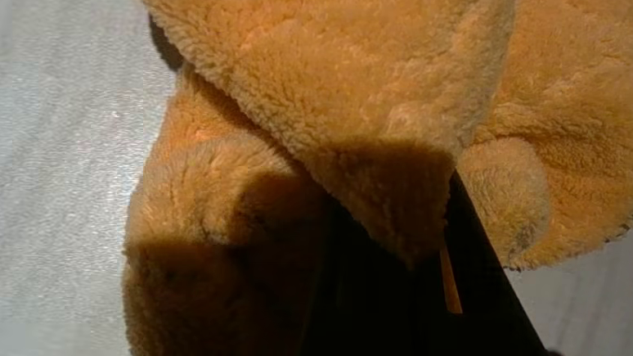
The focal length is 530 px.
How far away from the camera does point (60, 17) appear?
13.8 centimetres

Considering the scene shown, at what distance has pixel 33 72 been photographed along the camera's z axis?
0.443 ft

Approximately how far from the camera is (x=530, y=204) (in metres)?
0.121

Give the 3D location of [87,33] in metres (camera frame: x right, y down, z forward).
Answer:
(-0.058, -0.037, 0.139)

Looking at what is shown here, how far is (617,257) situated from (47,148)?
163 mm

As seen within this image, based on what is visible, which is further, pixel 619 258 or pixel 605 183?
pixel 619 258

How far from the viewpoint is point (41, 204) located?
0.432 feet

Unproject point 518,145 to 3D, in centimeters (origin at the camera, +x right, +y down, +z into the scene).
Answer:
(4.8, -0.8, 12.4)

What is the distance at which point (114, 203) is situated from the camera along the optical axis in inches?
5.30

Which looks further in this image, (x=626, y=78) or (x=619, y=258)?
(x=619, y=258)

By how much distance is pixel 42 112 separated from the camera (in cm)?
13.4

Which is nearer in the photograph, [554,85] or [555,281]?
[554,85]

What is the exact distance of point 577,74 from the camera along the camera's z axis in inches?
4.71

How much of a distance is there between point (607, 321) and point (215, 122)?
0.420ft

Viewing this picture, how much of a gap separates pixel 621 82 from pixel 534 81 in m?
0.021

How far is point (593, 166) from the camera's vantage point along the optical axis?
0.124 metres

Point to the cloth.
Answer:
(385, 42)

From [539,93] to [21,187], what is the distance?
0.125 metres
